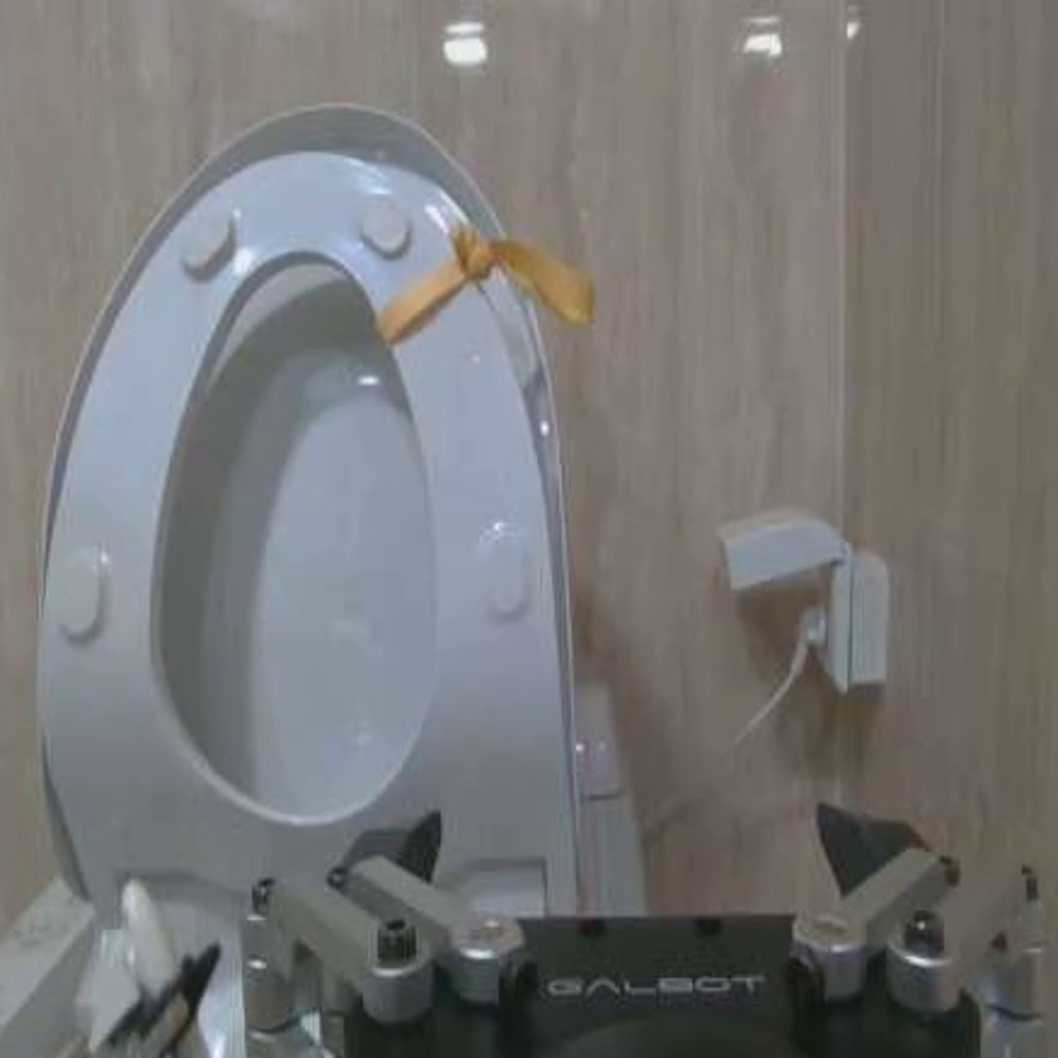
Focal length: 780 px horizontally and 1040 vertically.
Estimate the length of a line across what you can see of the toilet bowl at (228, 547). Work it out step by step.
Real size: about 36.0 cm
Opposite edges: (43, 577), (560, 495)
Size in pixels = sqrt((560 - 43)^2 + (577 - 495)^2) = 523 px
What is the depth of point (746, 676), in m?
0.910
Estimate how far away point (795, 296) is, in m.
0.865
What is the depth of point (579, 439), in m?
0.889
